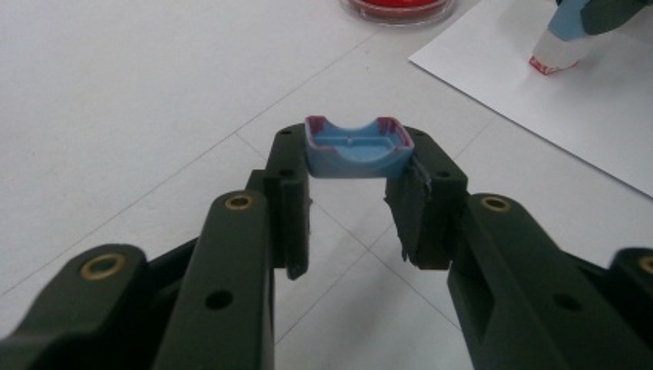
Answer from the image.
What distance separates the spot at pixel 350,236 from the camera? Tell me briefly. -> The spot at pixel 350,236 sits 139 millimeters from the camera.
How much distance separates the camera from the spot at pixel 358,273? Tell me briefly. -> The spot at pixel 358,273 sits 130 millimeters from the camera.
depth check: the spot at pixel 82,80 beyond the spot at pixel 253,227? Yes or no? -> yes
